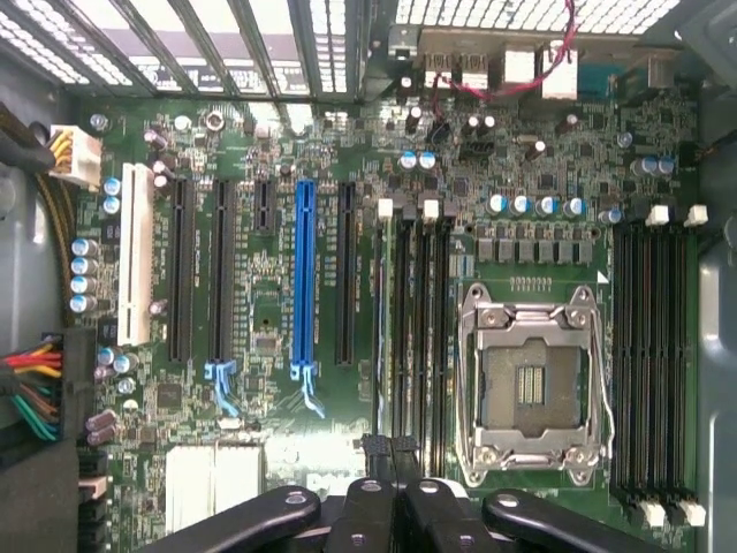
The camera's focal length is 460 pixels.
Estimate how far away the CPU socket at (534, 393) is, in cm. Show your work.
Physical size ≈ 8.3 cm
Opposite edges: (534, 304), (534, 468)
Size in the image = 468 - 304 = 164 px
Distance from the camera = focal length * physical size / size in the image = 460 * 8.3 / 164 = 23.3 cm
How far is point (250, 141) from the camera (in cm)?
23.2
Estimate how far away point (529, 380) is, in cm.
23.2
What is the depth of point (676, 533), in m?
0.238
